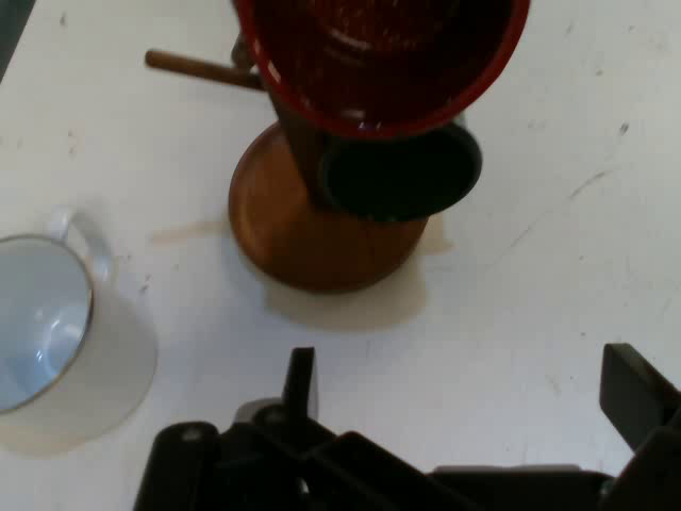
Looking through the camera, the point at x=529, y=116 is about 47.3 centimetres away.
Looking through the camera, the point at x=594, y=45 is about 48.7 centimetres away.
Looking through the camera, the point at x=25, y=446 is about 44.1 centimetres away.
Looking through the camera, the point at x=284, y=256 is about 45.0 centimetres away.
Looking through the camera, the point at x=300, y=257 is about 44.8 centimetres away.
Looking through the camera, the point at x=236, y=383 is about 43.2 centimetres away.
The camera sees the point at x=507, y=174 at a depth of 45.8 centimetres.
